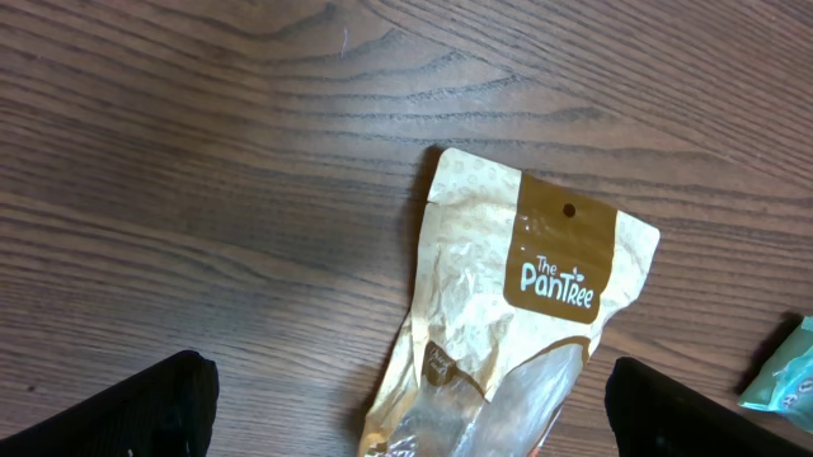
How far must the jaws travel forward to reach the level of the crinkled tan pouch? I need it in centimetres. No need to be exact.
~11 centimeters
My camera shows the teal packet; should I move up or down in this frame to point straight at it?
down
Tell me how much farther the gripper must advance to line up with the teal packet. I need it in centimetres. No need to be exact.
~14 centimeters
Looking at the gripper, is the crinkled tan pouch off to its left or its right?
right
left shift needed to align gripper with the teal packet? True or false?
false
